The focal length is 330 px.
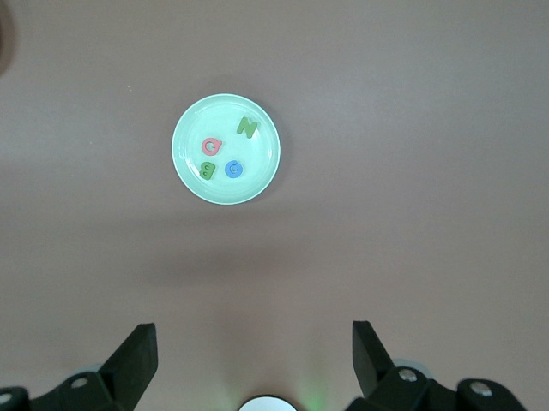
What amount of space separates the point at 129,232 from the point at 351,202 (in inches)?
17.37

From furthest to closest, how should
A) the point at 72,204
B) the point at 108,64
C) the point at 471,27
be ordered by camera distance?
1. the point at 72,204
2. the point at 108,64
3. the point at 471,27

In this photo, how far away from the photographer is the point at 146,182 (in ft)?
2.12

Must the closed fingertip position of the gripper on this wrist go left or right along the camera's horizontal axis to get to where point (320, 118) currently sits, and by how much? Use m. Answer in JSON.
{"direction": "right", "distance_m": 0.091}

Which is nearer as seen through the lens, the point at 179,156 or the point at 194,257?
the point at 179,156

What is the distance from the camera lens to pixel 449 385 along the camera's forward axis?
67.5 centimetres

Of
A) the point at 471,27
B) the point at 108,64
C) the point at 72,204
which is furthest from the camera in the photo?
the point at 72,204

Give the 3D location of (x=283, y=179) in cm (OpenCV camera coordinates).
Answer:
(1.3, -5.2, 62.7)

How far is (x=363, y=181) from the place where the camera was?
618 mm

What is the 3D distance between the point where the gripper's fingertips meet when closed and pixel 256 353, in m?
0.58

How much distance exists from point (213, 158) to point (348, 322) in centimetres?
42.0

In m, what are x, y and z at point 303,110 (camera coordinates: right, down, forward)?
(0.049, -0.175, 0.604)

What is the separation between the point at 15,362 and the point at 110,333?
0.24m

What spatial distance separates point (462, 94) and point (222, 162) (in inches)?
17.60

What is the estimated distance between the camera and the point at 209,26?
59.0 cm

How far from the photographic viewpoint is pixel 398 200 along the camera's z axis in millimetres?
620

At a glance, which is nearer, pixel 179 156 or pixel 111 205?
pixel 179 156

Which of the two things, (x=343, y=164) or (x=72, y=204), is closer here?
(x=343, y=164)

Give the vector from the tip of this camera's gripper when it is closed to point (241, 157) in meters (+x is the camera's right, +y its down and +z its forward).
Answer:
(-0.054, -0.151, 0.457)

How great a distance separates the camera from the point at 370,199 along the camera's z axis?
623 millimetres

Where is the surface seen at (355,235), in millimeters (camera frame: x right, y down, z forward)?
(151, 54, 636)

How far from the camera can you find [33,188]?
66.3 centimetres

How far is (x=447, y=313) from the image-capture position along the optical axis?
0.65m

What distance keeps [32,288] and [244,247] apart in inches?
18.50

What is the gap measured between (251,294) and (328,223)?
211 millimetres

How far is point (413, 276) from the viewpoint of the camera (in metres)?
0.64

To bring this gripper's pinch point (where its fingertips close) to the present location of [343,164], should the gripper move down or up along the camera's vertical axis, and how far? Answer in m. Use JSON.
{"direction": "up", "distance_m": 0.138}
